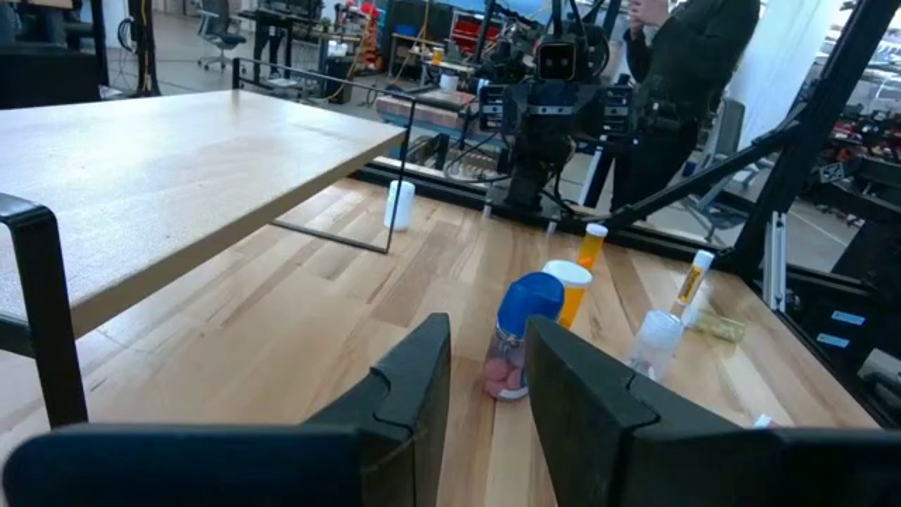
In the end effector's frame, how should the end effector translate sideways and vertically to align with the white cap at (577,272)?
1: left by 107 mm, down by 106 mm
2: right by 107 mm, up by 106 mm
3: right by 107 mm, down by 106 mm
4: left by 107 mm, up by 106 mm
3
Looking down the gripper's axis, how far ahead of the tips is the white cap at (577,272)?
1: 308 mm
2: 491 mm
1
